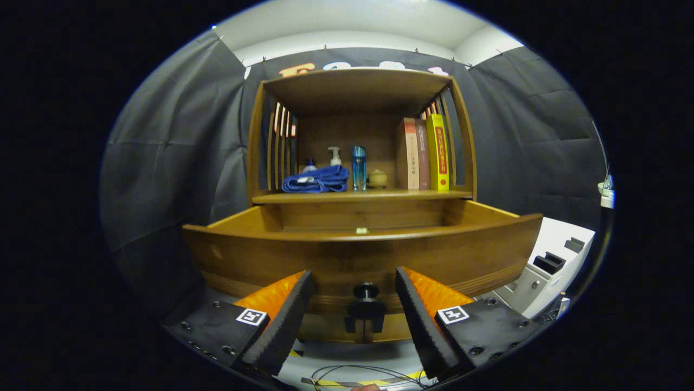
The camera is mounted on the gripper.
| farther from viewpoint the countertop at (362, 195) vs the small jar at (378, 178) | the small jar |
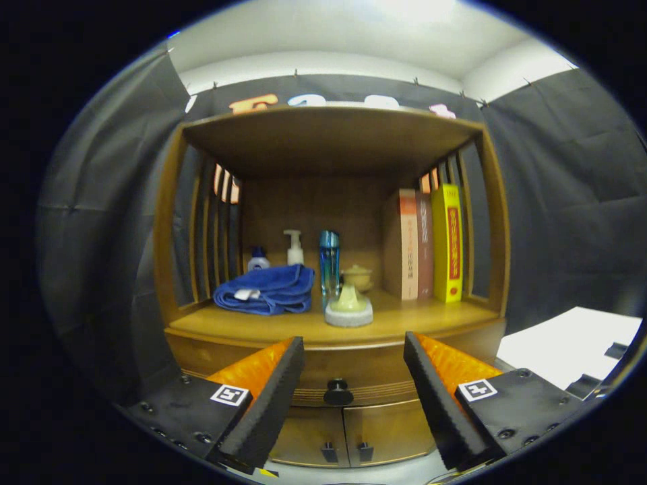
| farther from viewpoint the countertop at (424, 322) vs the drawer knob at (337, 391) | the countertop |
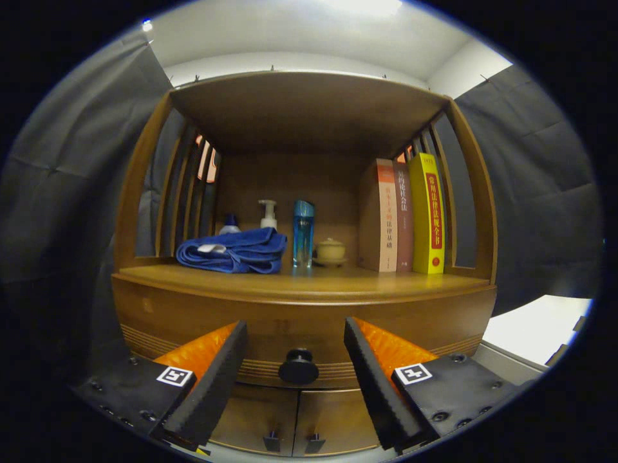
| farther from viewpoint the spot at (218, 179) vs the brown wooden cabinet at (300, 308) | the spot at (218, 179) |
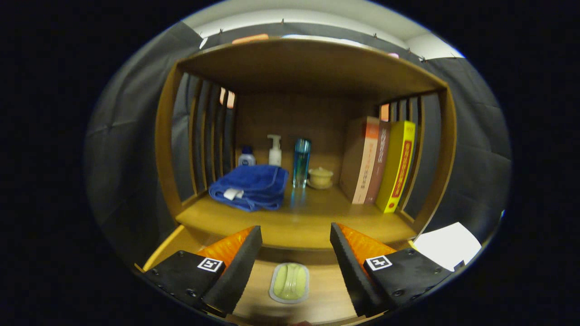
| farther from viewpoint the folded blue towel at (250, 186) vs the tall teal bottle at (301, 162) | the tall teal bottle |
